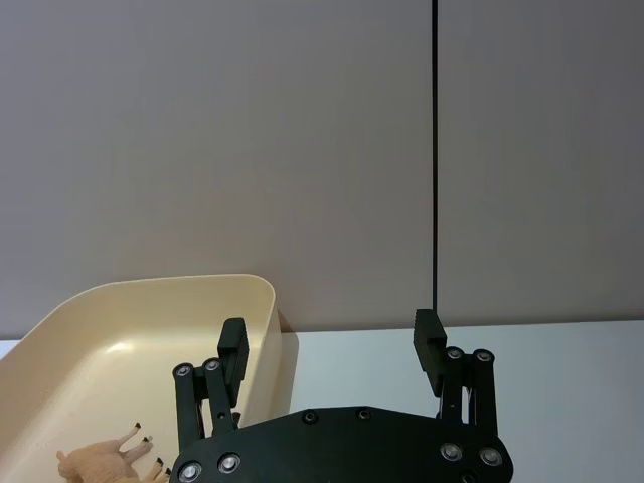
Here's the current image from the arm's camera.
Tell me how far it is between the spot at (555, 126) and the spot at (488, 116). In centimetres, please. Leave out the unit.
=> 5.6
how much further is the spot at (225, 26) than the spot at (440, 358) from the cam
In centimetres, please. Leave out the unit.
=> 15.2
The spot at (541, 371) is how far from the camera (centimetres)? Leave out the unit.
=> 37.2
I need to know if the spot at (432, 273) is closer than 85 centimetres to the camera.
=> yes
